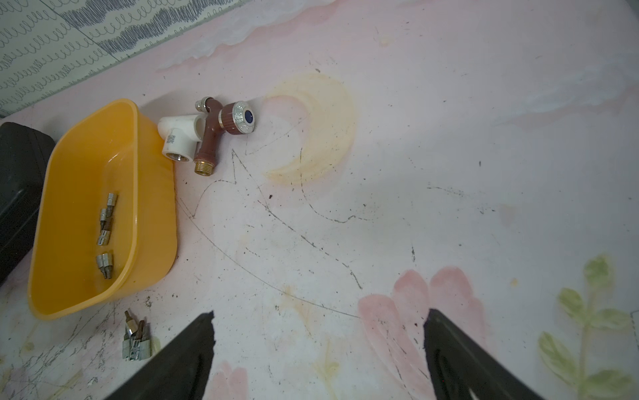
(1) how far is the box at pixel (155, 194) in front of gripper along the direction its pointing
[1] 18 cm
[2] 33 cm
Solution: [1] 18 cm
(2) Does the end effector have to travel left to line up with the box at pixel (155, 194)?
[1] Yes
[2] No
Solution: [1] Yes
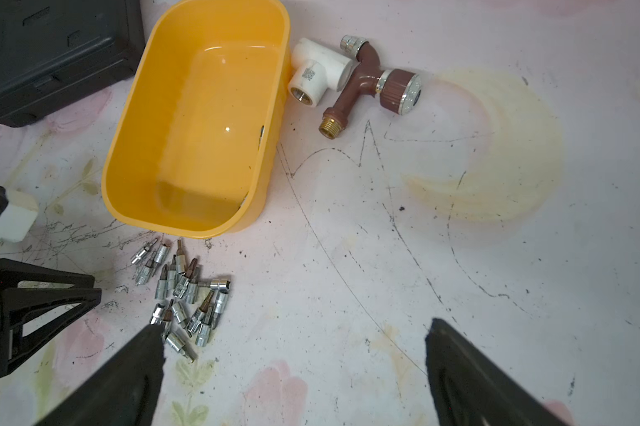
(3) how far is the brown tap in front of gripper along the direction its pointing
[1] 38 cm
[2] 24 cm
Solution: [2] 24 cm
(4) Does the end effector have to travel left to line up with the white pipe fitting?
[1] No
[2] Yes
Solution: [1] No
